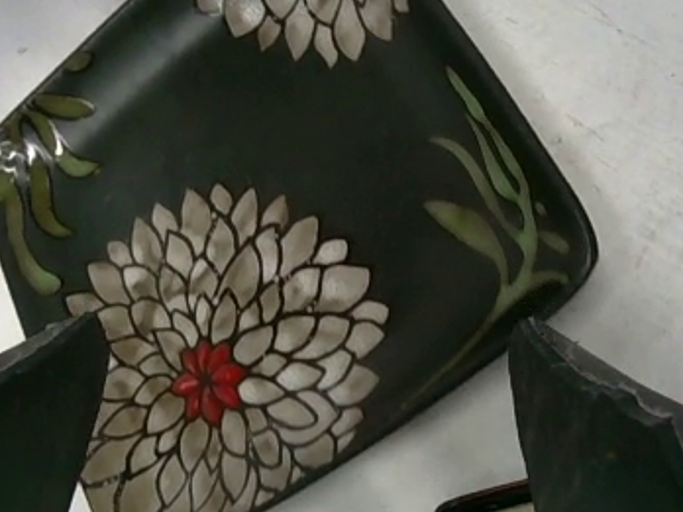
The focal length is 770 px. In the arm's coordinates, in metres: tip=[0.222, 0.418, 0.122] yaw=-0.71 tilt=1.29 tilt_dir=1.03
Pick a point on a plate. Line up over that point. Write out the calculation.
Plate: at (305, 210)
Where the gripper would land: (491, 411)
Gap right in the picture ≈ -0.058 m
Gap up in the picture ≈ 0.073 m
Picture right, in the arm's axes = (cos(yaw), sin(yaw)) = (cos(-0.71), sin(-0.71)) = (0.758, -0.652)
Picture up, in the arm's axes = (-sin(yaw), cos(yaw)) = (0.652, 0.758)
Move = gap right × picture right + gap up × picture up = -0.058 × (0.758, -0.652) + 0.073 × (0.652, 0.758) = (0.004, 0.093) m
Goal = tip + move = (0.222, 0.418) + (0.004, 0.093) = (0.226, 0.511) m
Length of the move = √(0.004² + 0.093²) = 0.093 m
Lined up before moving (within 0.02 m)? 0.093 ≥ 0.02, so no
